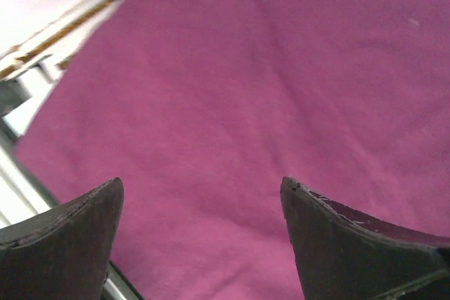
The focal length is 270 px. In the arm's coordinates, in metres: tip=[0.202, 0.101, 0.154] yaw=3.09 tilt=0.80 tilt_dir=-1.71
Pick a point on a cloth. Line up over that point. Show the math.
Cloth: pixel (220, 96)
Where the gripper would land: (190, 155)
Error right in the image ~ 0.032 m
Error up in the image ~ 0.064 m
Image right, in the arm's axes = (cos(yaw), sin(yaw)) = (cos(3.09), sin(3.09)) = (-0.999, 0.052)
Image up, in the arm's axes = (-sin(yaw), cos(yaw)) = (-0.052, -0.999)
Move = error right * image right + error up * image up = 0.032 * (-0.999, 0.052) + 0.064 * (-0.052, -0.999) = (-0.035, -0.062) m
Target = tip + move = (0.202, 0.101) + (-0.035, -0.062) = (0.167, 0.039) m
Distance to move = sqrt((-0.035)**2 + (-0.062)**2) = 0.071 m
Lined up before moving (within 0.02 m)? 0.071 >= 0.02, so no
